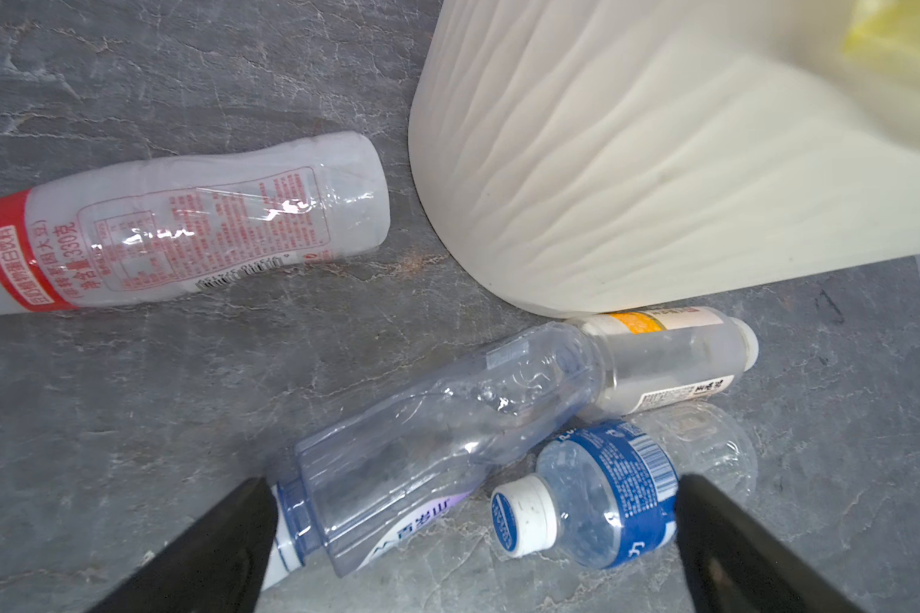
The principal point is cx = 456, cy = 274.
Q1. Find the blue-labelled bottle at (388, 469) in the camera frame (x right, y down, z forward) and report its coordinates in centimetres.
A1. [-3.2, 7.6, 16.6]

